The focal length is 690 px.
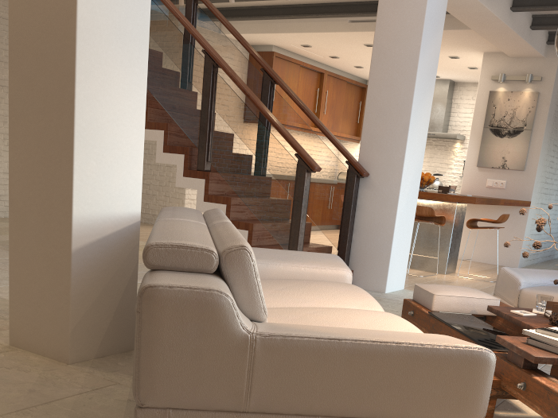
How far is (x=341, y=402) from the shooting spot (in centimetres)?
206

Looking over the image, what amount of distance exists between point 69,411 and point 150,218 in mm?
8396

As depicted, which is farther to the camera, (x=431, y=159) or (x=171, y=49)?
(x=431, y=159)

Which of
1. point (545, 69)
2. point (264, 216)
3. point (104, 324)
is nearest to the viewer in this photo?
point (104, 324)

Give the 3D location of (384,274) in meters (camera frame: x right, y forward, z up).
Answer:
(0.97, 6.39, -0.60)

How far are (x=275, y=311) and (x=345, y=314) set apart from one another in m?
0.30

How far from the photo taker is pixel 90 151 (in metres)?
3.25

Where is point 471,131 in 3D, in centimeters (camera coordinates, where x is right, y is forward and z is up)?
(270, 1026, 104)

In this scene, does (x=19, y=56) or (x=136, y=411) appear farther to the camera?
(x=19, y=56)

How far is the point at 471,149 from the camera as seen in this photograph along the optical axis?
10.3 meters

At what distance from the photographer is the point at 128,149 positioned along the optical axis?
11.3ft

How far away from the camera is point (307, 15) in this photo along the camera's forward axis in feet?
31.2

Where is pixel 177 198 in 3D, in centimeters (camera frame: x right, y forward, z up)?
(-152, 1062, 15)

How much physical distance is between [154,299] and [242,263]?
38 cm

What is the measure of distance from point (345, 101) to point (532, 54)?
175 inches

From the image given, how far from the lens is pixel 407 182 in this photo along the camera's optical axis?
6434mm

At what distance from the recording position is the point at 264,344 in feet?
6.62

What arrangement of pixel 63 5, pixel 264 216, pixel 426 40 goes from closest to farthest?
pixel 63 5 < pixel 264 216 < pixel 426 40

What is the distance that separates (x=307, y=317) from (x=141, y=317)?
98 cm

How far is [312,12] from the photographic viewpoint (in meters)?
9.53

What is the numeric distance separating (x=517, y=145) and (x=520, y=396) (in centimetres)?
767

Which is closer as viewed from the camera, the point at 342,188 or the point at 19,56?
the point at 19,56

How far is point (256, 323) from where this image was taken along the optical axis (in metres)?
2.24
